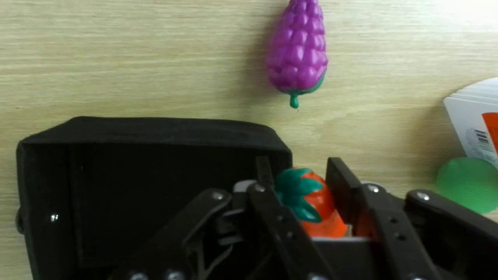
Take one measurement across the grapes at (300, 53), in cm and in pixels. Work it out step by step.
Physical span: about 4.2 cm
Edge pixels: (266, 57), (325, 51)
Apparent span = sqrt((325 - 266)^2 + (57 - 51)^2) = 59 px
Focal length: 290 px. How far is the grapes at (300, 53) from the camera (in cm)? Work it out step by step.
Distance from the camera = focal length * physical span / apparent span = 290 * 4.2 / 59 = 20.6 cm
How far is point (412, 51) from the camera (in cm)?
24.8
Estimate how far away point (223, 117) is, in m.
0.246
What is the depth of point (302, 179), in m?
0.152
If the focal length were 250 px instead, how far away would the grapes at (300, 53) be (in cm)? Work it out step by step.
Distance from the camera = focal length * physical span / apparent span = 250 * 4.2 / 59 = 17.8 cm
